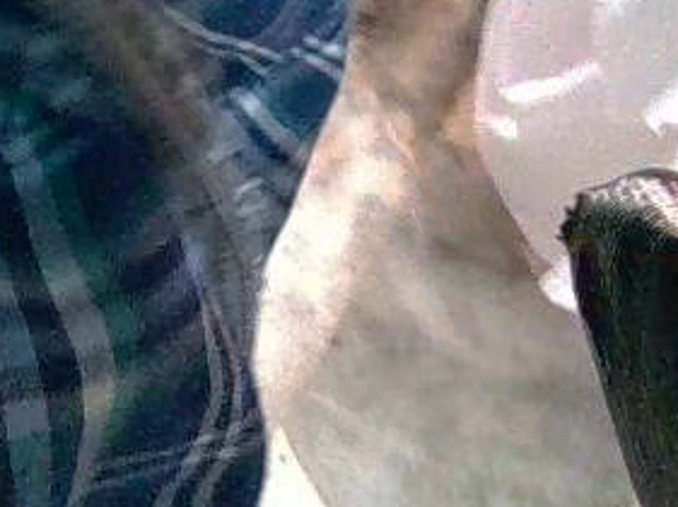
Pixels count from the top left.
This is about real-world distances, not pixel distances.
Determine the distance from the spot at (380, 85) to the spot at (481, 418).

~34.3 cm

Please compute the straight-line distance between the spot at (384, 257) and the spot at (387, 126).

~14.6 cm

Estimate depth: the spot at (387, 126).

~96.4 cm

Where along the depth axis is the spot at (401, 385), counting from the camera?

~83.6 cm

